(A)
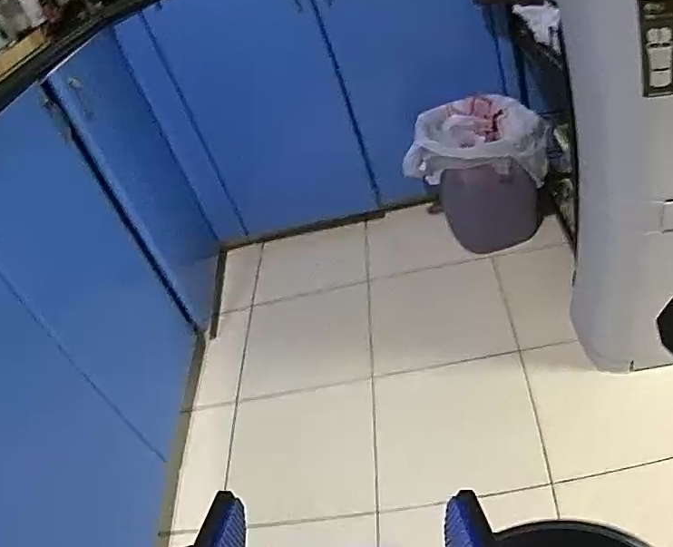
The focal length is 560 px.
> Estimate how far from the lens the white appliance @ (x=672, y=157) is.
0.656 m
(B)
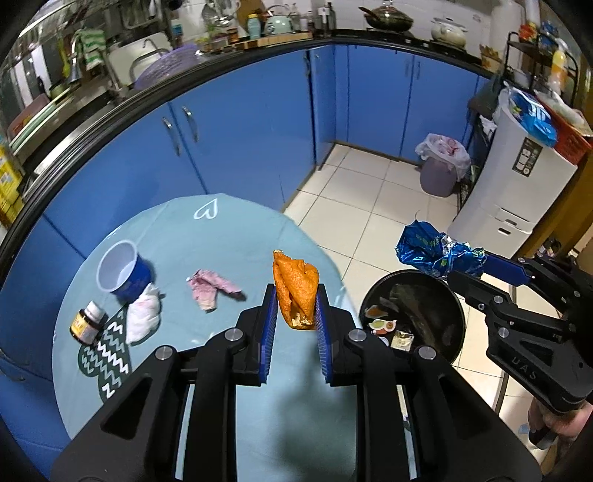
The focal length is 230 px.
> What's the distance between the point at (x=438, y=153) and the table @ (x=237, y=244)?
1.120 m
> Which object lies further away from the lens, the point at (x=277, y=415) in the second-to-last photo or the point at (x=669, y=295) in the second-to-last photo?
The point at (x=277, y=415) in the second-to-last photo
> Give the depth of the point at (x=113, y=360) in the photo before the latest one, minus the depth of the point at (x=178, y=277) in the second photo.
0.651 m
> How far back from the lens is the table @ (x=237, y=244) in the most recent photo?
0.311 m
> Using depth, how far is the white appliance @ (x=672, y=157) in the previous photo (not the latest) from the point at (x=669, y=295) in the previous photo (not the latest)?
0.272 m
